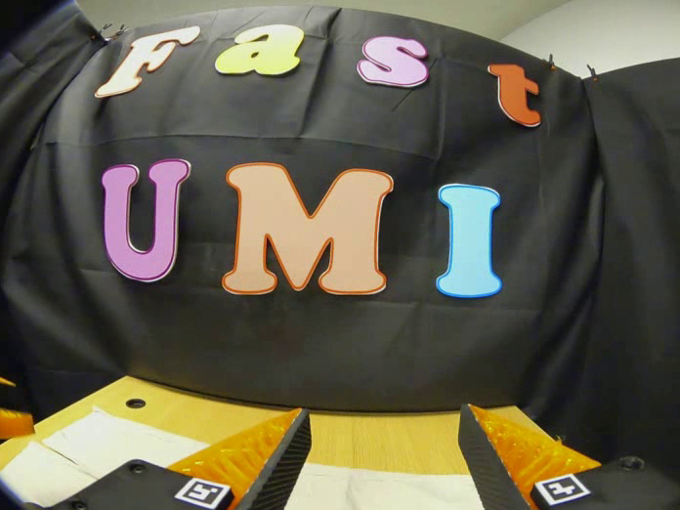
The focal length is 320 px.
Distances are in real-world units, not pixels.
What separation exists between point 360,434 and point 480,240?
55.8 cm

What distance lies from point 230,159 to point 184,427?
638 millimetres

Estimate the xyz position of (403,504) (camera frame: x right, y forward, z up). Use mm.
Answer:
(78, 319, -424)

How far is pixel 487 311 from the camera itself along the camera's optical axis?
65.7cm

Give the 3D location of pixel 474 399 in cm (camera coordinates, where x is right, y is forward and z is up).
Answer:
(32.7, 64.9, -40.8)

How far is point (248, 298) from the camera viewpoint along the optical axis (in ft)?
2.022

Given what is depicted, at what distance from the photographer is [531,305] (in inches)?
25.94

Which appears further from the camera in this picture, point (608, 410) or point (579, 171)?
point (579, 171)

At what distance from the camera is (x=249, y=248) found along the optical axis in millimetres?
606

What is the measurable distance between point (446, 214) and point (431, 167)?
13.1 centimetres

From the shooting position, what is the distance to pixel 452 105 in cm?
68.8

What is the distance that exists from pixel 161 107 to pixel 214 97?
0.478ft

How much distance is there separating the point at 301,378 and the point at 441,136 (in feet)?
2.351

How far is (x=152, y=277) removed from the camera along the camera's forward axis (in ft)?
1.964

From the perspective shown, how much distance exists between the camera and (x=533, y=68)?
0.722 metres

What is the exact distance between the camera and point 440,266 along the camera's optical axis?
0.664m

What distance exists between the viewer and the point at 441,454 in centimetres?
45.9

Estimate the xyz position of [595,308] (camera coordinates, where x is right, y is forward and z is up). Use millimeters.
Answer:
(731, 667, -162)

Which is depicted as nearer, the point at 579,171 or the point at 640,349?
the point at 640,349

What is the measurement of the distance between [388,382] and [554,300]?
0.502m
